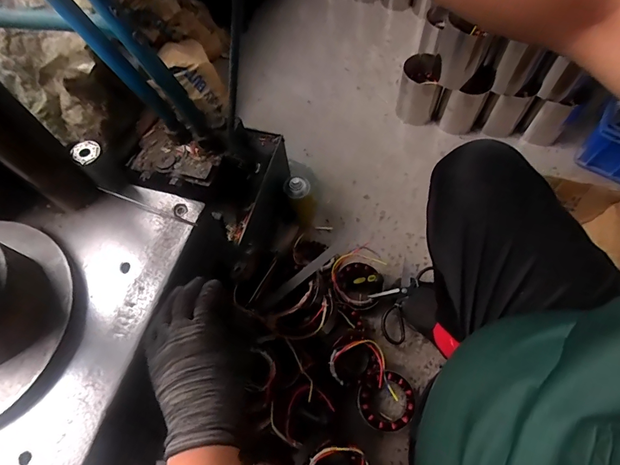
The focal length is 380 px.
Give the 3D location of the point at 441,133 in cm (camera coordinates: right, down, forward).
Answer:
(40.6, -30.3, 115.3)

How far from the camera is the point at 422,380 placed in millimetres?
832

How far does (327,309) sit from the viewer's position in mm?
790

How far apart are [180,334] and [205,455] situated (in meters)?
0.12

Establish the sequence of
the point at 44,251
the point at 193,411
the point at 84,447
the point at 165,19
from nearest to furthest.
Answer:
1. the point at 193,411
2. the point at 84,447
3. the point at 44,251
4. the point at 165,19

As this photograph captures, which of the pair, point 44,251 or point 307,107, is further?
point 307,107

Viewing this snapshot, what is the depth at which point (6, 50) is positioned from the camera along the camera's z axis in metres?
0.65

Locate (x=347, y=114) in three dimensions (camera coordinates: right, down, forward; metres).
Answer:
(0.121, -0.372, 1.196)

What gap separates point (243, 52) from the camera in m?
1.32

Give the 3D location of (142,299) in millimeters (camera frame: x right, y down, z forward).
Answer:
(-211, 85, 493)

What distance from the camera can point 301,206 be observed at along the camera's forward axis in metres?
0.99

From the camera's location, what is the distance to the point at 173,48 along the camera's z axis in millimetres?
1060

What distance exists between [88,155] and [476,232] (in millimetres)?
534

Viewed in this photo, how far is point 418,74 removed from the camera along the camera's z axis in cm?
110.4

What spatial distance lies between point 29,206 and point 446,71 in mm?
1153

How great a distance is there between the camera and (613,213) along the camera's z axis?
86.1 cm

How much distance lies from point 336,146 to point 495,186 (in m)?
0.63

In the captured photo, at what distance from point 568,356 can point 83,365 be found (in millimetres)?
499

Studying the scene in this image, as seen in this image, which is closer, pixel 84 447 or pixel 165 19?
pixel 84 447

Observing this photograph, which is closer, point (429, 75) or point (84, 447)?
point (84, 447)

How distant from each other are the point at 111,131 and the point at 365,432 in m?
0.77

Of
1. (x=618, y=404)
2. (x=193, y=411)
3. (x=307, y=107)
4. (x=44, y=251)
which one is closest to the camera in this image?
(x=618, y=404)

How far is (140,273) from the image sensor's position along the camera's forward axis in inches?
20.03
